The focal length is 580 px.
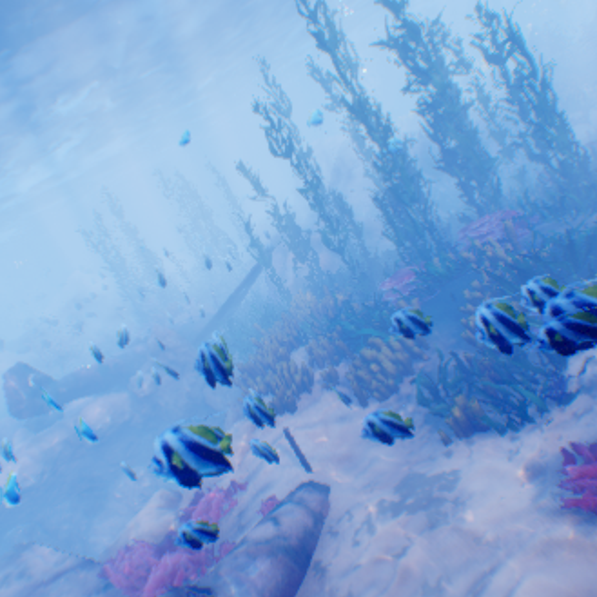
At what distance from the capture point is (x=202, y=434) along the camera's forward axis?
511 centimetres

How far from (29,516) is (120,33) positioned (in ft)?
60.9

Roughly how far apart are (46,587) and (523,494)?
852 cm

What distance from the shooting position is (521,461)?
8.29m

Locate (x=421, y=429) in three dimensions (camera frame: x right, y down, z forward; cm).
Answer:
(219, 232, 1058)

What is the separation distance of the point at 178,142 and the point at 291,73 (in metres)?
14.6

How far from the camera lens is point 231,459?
12197 millimetres

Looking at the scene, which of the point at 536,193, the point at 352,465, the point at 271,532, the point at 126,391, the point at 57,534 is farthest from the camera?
the point at 126,391

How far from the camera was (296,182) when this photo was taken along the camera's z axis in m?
46.7

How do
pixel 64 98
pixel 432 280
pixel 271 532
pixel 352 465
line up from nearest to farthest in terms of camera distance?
pixel 271 532 → pixel 352 465 → pixel 432 280 → pixel 64 98

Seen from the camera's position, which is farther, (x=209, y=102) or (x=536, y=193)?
(x=209, y=102)

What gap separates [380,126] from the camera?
43.7 ft

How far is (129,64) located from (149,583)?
2470 centimetres

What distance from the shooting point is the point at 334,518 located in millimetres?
9123

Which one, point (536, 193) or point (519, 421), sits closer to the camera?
point (519, 421)

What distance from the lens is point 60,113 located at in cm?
2888

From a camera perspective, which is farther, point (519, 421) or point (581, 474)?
point (519, 421)

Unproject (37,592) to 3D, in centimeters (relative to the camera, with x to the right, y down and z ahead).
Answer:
(-474, 529, 1055)

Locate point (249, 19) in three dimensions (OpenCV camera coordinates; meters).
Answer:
(-2.68, -15.07, 30.62)

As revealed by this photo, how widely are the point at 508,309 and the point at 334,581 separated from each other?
4.64m

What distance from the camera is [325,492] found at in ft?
32.1

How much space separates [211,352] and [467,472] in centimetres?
453

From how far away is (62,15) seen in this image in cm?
1843
